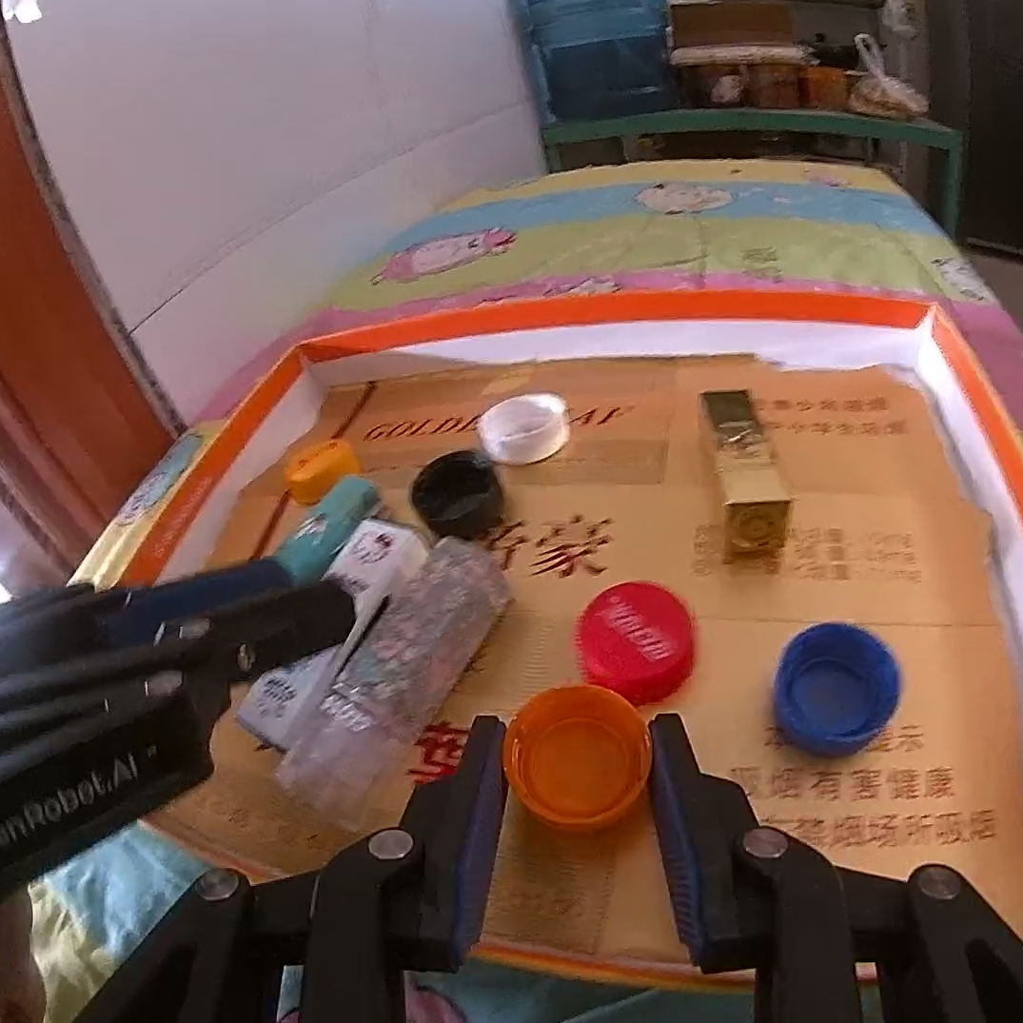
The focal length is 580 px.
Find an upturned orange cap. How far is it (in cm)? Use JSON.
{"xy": [580, 755], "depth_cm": 12.0}
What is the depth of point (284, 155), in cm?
33.9
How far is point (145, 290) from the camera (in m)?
0.259
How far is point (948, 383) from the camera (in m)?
0.178
